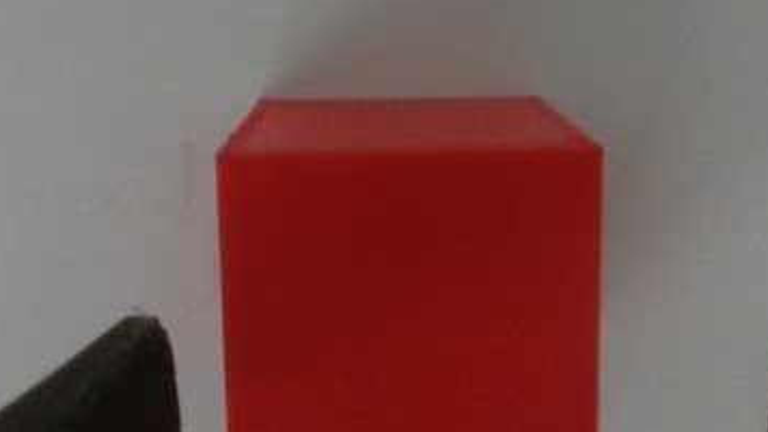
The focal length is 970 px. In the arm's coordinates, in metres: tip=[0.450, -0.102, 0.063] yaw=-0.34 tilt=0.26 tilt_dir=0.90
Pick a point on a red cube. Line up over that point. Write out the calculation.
Red cube: at (410, 305)
Spot straight below the gripper: (462, 393)
Gap right in the image: about -0.006 m
Gap up in the image: about 0.012 m
Image right, in the arm's axes = (cos(yaw), sin(yaw)) = (cos(-0.34), sin(-0.34)) = (0.943, -0.333)
Image up, in the arm's axes = (-sin(yaw), cos(yaw)) = (0.333, 0.943)
Move = gap right * image right + gap up * image up = -0.006 * (0.943, -0.333) + 0.012 * (0.333, 0.943) = (-0.002, 0.013) m
Goal = tip + move = (0.450, -0.102) + (-0.002, 0.013) = (0.448, -0.089) m
Distance to move = sqrt((-0.002)^2 + 0.013^2) = 0.013 m
Lined up before the move (within 0.02 m)? 0.013 < 0.02, so yes
